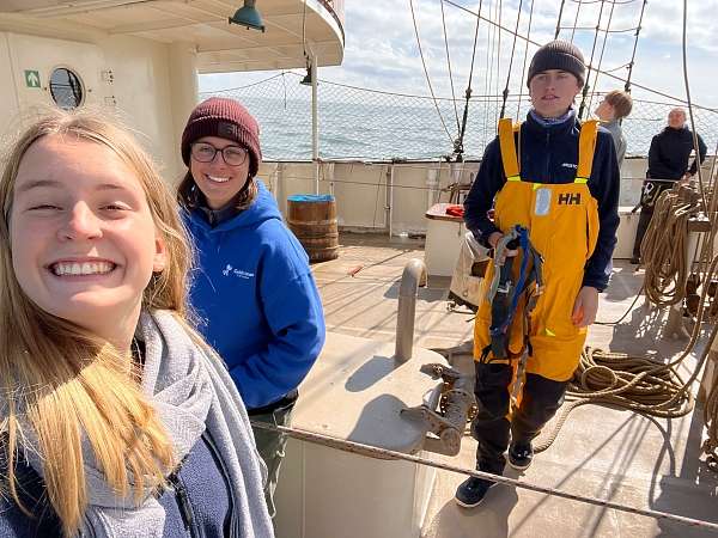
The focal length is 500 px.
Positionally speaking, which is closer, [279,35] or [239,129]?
[239,129]

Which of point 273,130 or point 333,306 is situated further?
point 273,130

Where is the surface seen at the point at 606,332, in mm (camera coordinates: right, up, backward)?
(2085, -540, -4246)

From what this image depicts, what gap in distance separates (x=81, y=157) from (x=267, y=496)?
1191 millimetres

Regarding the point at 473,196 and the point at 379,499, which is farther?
the point at 473,196

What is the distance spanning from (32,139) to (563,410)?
3.05 metres

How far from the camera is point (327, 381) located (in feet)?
6.89

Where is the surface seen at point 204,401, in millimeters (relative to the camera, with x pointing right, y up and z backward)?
(-272, -232, -882)

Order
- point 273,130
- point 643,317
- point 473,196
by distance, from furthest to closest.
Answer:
point 273,130
point 643,317
point 473,196

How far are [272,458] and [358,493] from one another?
0.42m

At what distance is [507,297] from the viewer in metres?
2.06

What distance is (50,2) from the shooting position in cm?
338

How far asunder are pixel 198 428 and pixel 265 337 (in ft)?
2.15

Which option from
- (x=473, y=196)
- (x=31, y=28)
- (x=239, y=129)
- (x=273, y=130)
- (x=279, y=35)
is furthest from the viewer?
(x=273, y=130)

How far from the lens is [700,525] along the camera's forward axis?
3.81ft

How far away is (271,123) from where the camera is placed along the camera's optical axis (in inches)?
1454

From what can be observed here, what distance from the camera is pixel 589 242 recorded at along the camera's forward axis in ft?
6.63

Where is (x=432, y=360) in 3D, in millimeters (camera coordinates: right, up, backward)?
(334, -415, -2281)

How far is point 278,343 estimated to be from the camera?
1433mm

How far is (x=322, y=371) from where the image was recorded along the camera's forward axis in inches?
85.7

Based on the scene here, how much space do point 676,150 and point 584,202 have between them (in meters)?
4.94

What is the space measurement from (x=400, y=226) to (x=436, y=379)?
20.5 ft

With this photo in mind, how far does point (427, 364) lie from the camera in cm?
225
